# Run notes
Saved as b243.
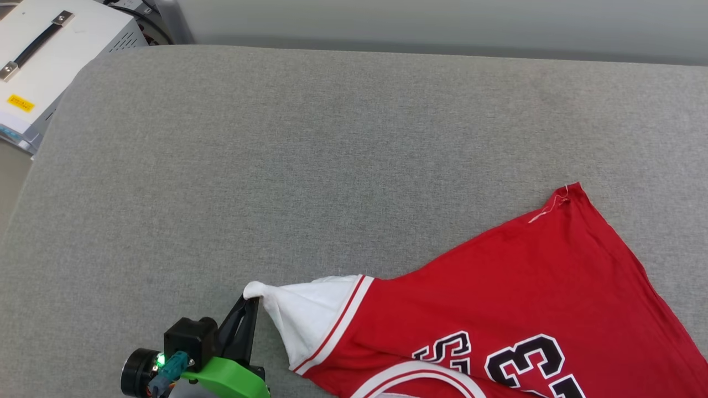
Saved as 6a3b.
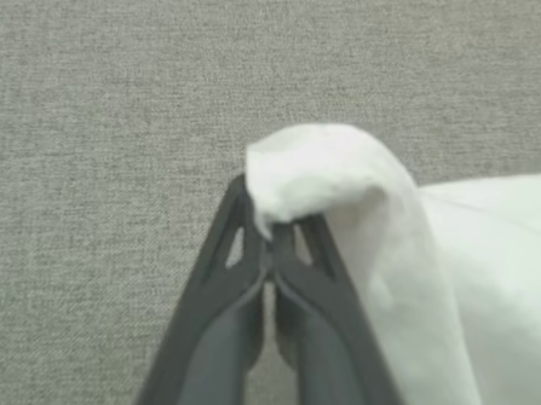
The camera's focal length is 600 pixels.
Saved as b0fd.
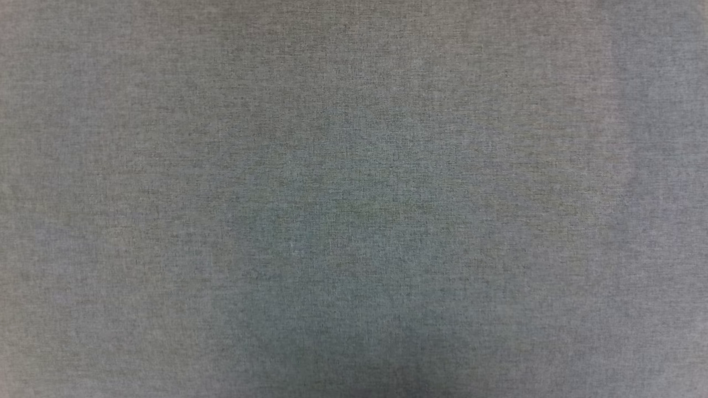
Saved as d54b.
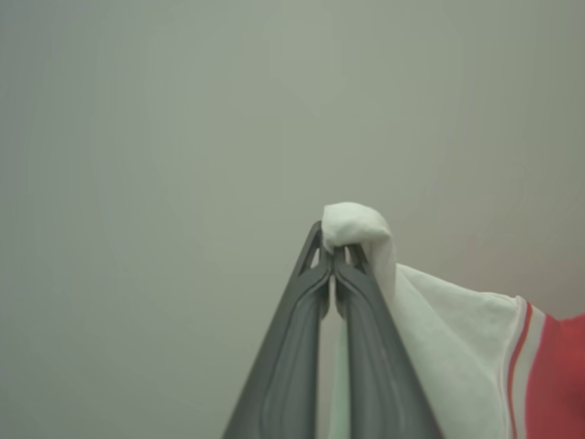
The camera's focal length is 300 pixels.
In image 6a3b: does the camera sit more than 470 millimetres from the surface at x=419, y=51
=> no
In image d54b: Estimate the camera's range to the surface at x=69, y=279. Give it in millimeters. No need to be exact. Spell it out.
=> two hundred fifty-six millimetres
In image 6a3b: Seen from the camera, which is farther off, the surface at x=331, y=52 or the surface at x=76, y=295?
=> the surface at x=331, y=52
